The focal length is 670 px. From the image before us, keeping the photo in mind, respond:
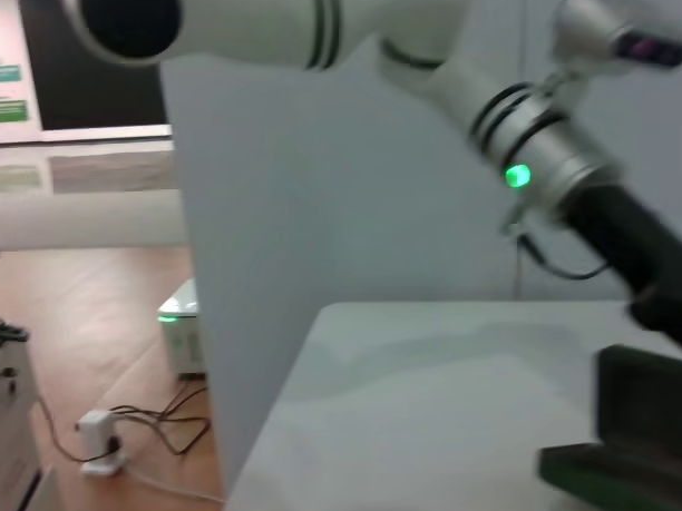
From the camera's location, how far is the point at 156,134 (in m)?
6.827

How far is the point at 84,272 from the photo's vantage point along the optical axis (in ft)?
11.950

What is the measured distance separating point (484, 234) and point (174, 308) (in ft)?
6.386

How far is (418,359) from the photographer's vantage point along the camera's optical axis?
622 millimetres

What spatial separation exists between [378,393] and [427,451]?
3.70 inches

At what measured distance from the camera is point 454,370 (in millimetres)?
596

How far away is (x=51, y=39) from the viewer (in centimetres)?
665.9

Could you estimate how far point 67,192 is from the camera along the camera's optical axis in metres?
5.366

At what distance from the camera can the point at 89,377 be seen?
2481mm

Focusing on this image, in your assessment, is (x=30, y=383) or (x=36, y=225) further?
(x=36, y=225)

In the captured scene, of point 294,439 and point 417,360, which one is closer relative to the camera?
point 294,439

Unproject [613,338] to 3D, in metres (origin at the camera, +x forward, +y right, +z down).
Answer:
(0.639, 0.257, 0.079)

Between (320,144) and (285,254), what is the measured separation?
0.137 m

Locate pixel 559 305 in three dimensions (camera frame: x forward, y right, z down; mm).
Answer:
(729, 236, 54)

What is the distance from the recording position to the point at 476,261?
749mm

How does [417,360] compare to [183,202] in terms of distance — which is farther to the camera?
[183,202]

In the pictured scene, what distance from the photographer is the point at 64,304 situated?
3.196 metres

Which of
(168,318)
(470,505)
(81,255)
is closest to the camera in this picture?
(470,505)

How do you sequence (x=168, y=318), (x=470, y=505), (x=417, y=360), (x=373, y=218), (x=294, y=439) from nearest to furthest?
1. (x=470, y=505)
2. (x=294, y=439)
3. (x=417, y=360)
4. (x=373, y=218)
5. (x=168, y=318)

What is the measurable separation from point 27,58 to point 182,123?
6.893 m

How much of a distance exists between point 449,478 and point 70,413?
2.081 m

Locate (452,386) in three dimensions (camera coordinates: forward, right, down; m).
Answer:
(0.566, 0.094, 0.111)

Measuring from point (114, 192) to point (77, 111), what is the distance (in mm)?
2003
